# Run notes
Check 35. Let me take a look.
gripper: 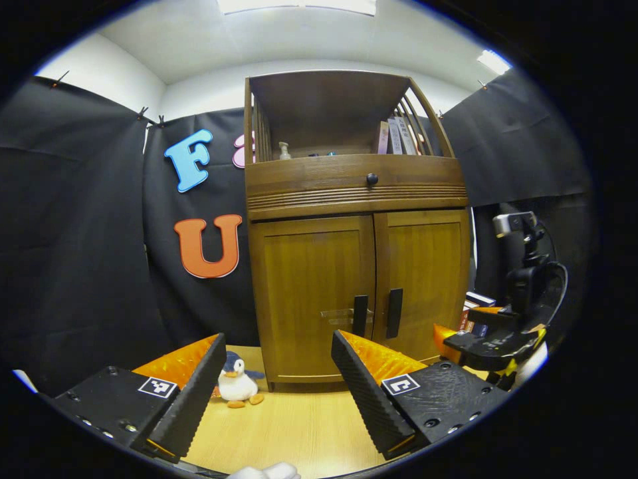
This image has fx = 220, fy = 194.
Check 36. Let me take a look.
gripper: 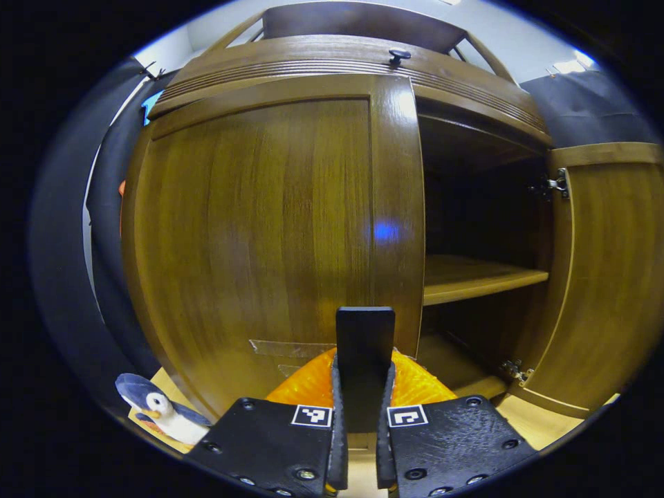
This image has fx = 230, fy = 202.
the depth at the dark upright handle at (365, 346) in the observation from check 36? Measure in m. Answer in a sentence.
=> That's 0.100 m.
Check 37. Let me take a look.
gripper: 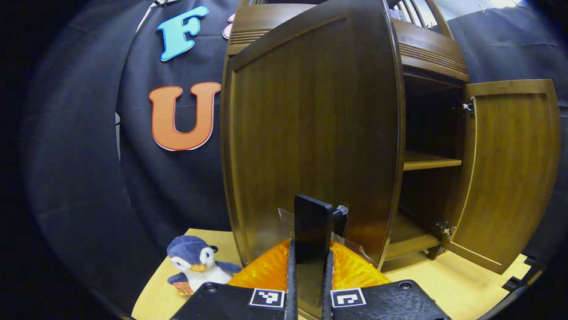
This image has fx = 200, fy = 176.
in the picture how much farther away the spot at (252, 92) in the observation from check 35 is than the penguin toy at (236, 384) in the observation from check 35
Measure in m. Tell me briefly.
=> Just about 0.117 m.
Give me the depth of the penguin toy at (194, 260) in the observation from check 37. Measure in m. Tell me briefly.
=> Around 0.288 m.
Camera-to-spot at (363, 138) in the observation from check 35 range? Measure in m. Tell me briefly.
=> 0.780 m.
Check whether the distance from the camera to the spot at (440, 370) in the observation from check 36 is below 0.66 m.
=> yes
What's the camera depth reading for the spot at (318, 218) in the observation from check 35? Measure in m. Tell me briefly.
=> Maybe 0.444 m.
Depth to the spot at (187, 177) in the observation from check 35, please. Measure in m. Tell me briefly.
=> Looks like 0.786 m.
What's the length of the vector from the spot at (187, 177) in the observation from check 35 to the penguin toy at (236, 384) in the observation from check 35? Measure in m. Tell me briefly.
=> approx 0.931 m
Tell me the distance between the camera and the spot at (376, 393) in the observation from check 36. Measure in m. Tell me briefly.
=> 0.078 m.
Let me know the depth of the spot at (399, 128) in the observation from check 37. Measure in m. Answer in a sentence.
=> That's 0.097 m.
